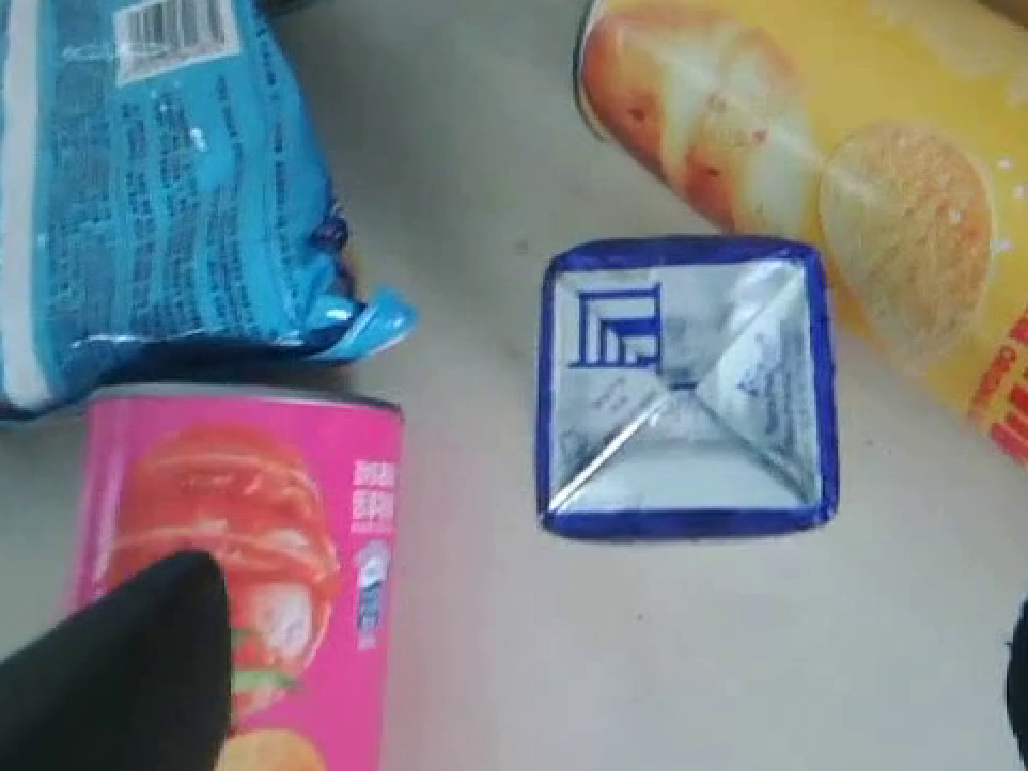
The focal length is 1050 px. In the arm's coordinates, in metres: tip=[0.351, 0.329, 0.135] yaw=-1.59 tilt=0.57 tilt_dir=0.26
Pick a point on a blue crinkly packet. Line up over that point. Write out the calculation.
Blue crinkly packet: at (150, 227)
Where the gripper would land: (715, 584)
Error right in the image ~ -0.121 m
Error up in the image ~ 0.077 m
Image right, in the arm's axes = (cos(yaw), sin(yaw)) = (cos(-1.59), sin(-1.59)) = (-0.019, -1.000)
Image up, in the arm's axes = (-sin(yaw), cos(yaw)) = (1.000, -0.019)
Move = error right * image right + error up * image up = -0.121 * (-0.019, -1.000) + 0.077 * (1.000, -0.019) = (0.079, 0.120) m
New position = tip + move = (0.351, 0.329) + (0.079, 0.120) = (0.430, 0.449) m
Distance to move = sqrt(0.079**2 + 0.120**2) = 0.144 m
Lined up before moving (within 0.02 m)? 0.144 >= 0.02, so no
